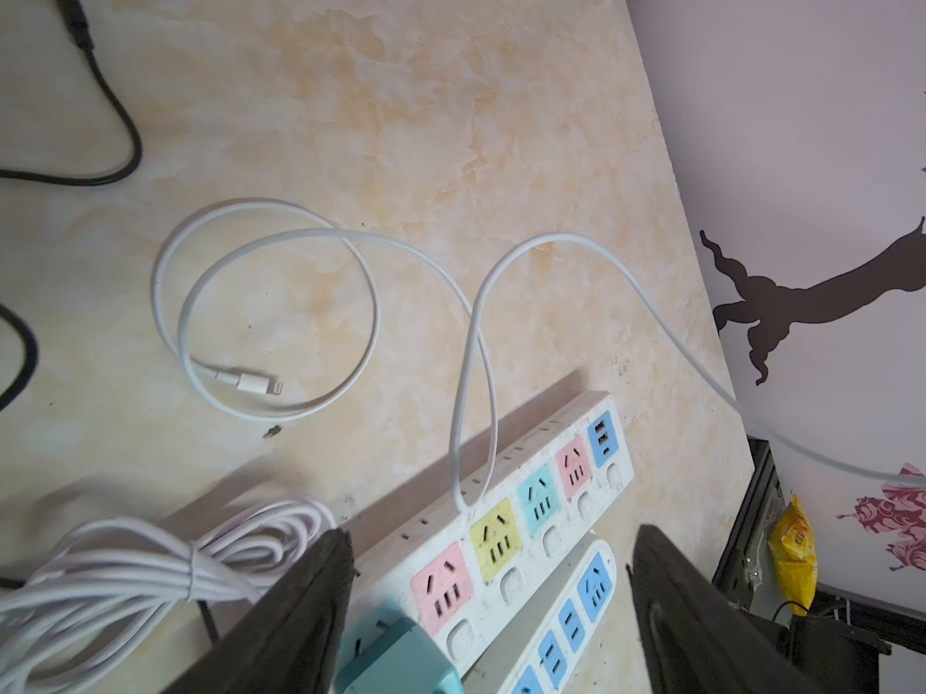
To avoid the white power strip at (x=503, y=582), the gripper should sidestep left.
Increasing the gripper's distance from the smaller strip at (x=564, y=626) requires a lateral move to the left.
